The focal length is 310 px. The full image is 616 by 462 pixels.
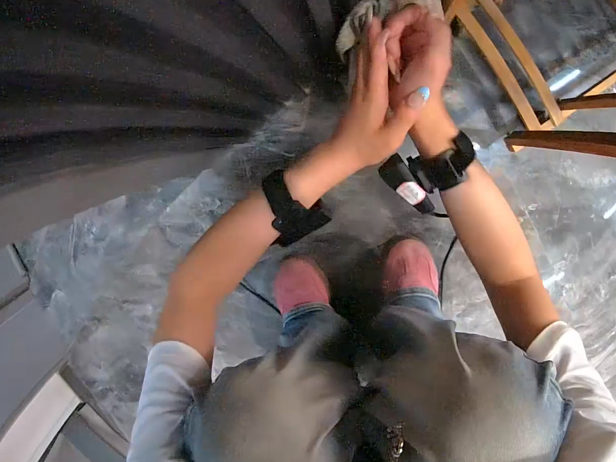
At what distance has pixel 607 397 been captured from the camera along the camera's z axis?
0.433ft

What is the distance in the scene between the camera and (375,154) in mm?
281

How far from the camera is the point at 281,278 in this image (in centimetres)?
54.3

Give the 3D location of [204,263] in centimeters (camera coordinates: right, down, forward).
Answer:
(-10.0, 3.0, 28.7)

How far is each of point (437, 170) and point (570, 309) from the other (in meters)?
0.570

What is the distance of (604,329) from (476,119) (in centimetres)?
67.0

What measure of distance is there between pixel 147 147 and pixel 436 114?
528 millimetres

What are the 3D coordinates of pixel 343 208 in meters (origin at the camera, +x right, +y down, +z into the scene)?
(0.059, -0.037, 0.516)

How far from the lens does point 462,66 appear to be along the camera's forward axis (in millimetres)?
411

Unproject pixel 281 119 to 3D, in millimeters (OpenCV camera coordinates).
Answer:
(-48, -183, 497)

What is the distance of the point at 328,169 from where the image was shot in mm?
301

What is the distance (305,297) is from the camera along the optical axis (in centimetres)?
52.0

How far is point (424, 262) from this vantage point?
1.603ft

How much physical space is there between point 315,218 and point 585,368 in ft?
1.059

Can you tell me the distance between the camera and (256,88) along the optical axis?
0.484 metres

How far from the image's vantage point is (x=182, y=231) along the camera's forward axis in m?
0.587
